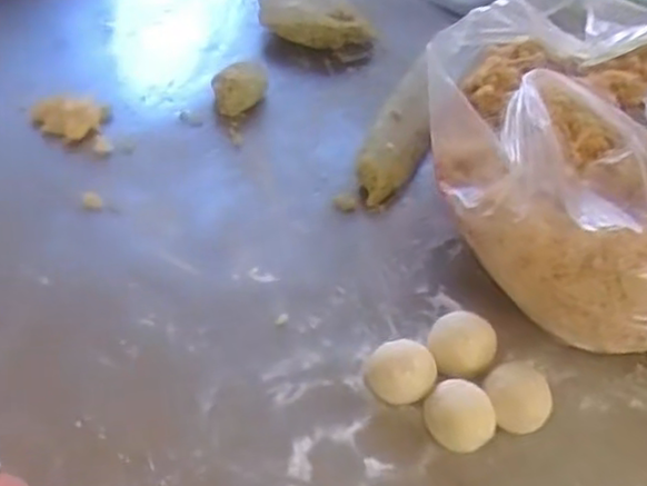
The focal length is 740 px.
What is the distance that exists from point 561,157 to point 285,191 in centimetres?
21.8

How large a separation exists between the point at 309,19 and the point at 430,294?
303 mm

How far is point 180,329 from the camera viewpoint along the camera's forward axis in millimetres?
529

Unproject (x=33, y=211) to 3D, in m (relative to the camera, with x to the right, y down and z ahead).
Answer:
(-0.228, -0.024, 0.568)

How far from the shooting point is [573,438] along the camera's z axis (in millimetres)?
524

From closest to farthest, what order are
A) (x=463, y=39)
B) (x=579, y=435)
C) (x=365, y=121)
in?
(x=579, y=435) → (x=463, y=39) → (x=365, y=121)

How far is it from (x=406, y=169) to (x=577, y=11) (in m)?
0.19

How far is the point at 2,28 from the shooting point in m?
0.69

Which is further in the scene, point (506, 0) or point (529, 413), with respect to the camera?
point (506, 0)

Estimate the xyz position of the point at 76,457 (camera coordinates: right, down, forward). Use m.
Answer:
(-0.157, 0.136, 0.465)

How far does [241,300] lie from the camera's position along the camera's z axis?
551 mm

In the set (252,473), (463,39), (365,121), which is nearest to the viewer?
(252,473)

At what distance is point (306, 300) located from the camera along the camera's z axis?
22.03 inches

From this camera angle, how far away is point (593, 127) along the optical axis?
564mm

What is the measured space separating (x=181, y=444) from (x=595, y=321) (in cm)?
29.6

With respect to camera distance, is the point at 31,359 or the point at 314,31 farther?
the point at 314,31

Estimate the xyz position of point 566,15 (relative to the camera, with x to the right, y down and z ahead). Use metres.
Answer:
(0.202, -0.191, 0.635)

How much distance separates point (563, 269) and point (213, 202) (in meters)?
0.27

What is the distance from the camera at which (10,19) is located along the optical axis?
27.52 inches

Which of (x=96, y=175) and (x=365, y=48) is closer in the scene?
(x=96, y=175)

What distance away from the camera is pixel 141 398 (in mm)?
496

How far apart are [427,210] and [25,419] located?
1.136 ft

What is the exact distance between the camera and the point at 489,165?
546 mm
